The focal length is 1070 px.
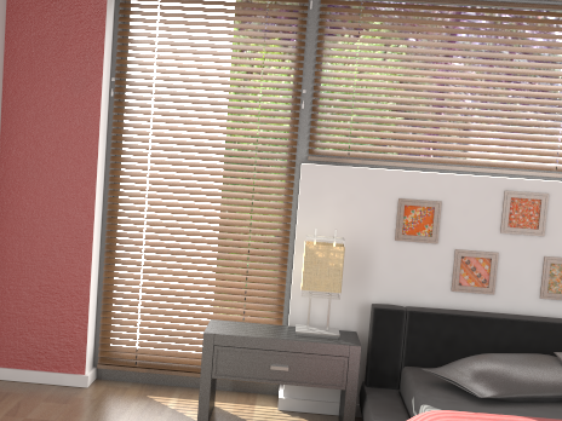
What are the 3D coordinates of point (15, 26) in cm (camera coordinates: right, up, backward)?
(-131, 91, -524)

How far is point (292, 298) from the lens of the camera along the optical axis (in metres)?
5.19

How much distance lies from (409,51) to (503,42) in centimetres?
44

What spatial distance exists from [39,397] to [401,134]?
220 cm

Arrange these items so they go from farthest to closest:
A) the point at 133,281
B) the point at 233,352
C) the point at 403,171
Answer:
the point at 133,281
the point at 403,171
the point at 233,352

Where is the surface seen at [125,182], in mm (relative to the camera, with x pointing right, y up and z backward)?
(-793, 146, -5445)

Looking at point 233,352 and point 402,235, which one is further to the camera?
point 402,235

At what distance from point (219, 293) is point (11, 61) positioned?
1.57 metres

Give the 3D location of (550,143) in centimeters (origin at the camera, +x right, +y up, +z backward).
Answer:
(132, 33, -547)

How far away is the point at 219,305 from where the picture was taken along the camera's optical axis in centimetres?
547

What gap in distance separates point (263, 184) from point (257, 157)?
6.0 inches

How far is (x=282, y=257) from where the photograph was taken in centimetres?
545

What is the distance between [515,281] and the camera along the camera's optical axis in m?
5.17

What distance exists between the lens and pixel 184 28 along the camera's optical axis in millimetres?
5423

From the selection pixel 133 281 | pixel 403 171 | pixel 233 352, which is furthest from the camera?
pixel 133 281

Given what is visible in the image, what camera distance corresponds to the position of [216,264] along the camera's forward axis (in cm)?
546

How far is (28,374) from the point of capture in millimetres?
5310

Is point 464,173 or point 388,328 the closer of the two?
point 388,328

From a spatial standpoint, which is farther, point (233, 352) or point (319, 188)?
point (319, 188)

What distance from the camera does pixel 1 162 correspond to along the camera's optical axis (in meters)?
5.28

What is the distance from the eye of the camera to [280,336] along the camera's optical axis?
482 cm

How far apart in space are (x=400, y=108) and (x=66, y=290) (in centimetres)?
189

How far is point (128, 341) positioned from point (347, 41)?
1874 millimetres
